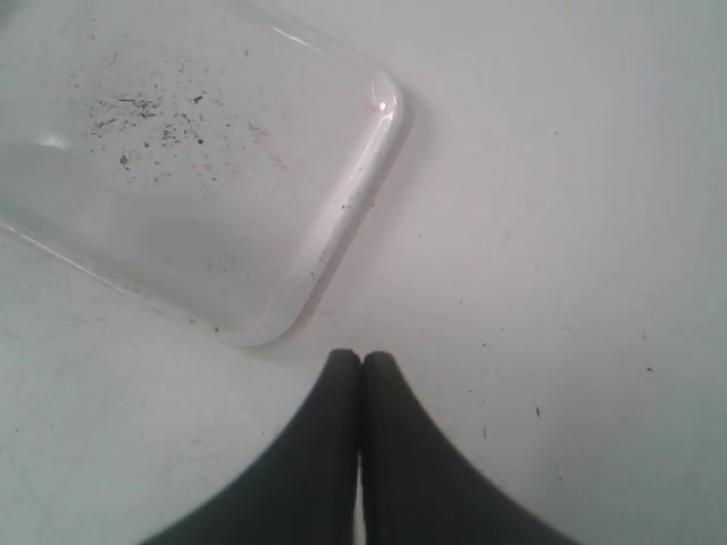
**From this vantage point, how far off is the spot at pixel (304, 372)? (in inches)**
12.4

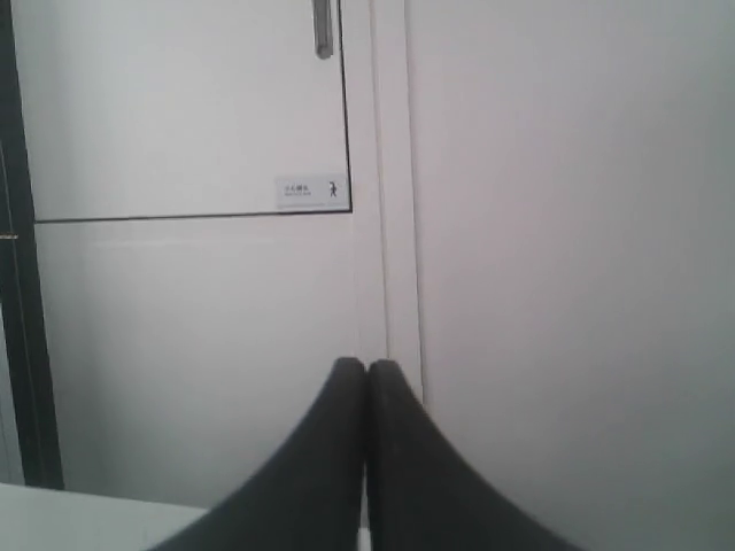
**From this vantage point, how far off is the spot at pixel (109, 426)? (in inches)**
52.9

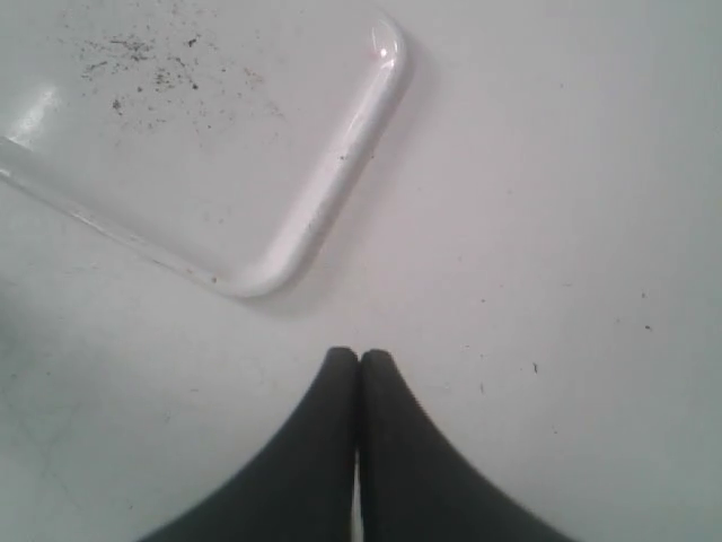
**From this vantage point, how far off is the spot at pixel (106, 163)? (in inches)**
12.2

